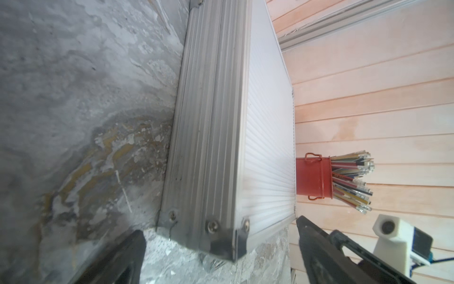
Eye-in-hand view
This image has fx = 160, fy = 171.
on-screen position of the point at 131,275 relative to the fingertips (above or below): below
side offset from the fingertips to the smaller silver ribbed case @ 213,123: 6 millimetres to the left
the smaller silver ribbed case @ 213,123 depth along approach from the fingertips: 36 millimetres
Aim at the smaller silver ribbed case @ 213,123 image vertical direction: up
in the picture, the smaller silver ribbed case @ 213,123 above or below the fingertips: above
